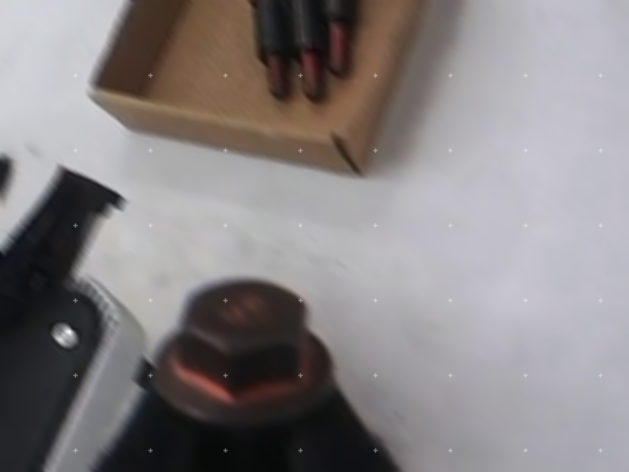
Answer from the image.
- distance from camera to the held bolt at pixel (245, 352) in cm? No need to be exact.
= 10
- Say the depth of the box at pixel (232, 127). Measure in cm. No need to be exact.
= 47
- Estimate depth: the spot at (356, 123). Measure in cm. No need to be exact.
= 44
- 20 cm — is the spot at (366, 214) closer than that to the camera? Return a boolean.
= False
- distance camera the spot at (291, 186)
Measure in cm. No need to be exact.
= 48
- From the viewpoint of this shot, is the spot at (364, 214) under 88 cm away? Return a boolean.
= True
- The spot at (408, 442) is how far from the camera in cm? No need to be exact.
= 41
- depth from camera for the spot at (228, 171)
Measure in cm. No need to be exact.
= 50
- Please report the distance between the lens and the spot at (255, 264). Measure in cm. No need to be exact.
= 47
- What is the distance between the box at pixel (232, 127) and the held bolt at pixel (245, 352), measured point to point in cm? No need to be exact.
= 37
